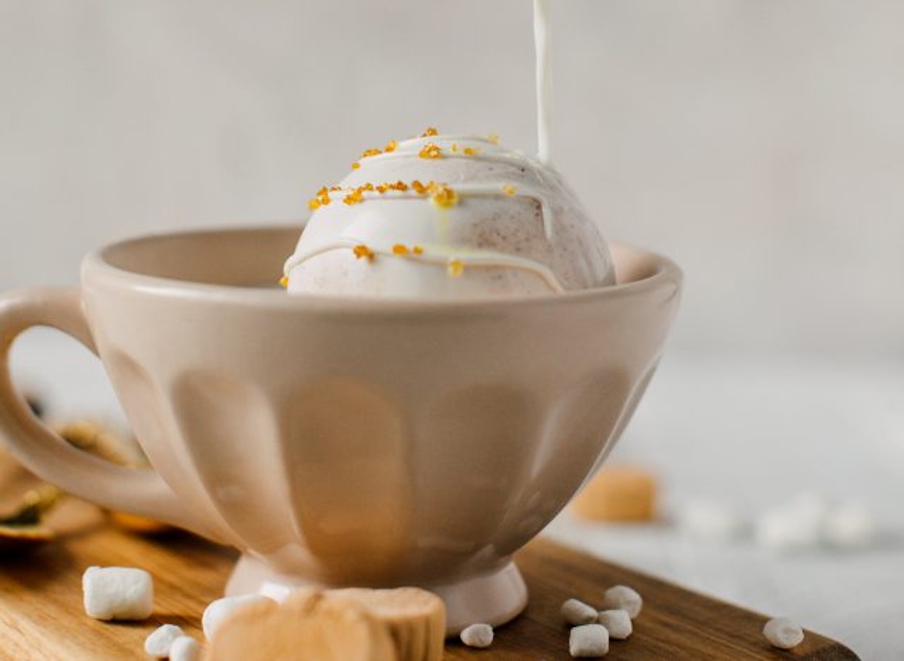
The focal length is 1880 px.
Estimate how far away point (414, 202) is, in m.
0.35
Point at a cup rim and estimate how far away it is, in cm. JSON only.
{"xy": [349, 304], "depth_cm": 31.5}
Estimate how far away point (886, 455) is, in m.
0.58
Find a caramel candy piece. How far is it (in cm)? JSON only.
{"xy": [617, 496], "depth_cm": 49.8}
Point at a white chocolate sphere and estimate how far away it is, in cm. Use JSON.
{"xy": [449, 226], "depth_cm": 34.4}
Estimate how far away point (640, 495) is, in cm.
49.9
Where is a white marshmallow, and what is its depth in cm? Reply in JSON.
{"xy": [793, 524], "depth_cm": 47.6}
